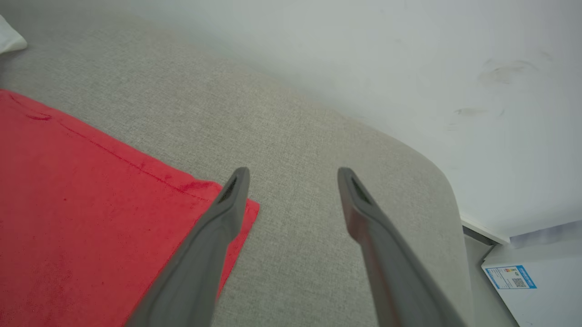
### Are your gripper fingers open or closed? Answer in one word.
Open

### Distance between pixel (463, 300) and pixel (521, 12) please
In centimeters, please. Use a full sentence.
Measured in 3D, the distance from pixel (463, 300) to pixel (521, 12) is 40.4 centimeters.

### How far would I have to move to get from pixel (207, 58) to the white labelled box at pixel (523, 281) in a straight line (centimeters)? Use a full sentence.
Measured in 3D, the distance from pixel (207, 58) to the white labelled box at pixel (523, 281) is 100.3 centimeters.

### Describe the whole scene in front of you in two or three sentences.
A red cloth lies on a grey, fabric-like surface with a rounded corner, and two dark gripper fingers reach in from the bottom. A pale wall rises behind the surface, and a white box-like object with a blue and white label is at the lower right. Part of something white shows at the top left edge.

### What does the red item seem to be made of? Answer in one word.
Fabric

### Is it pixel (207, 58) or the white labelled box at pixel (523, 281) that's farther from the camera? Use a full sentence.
Of pixel (207, 58) and the white labelled box at pixel (523, 281), the one sitting further away is the white labelled box at pixel (523, 281).

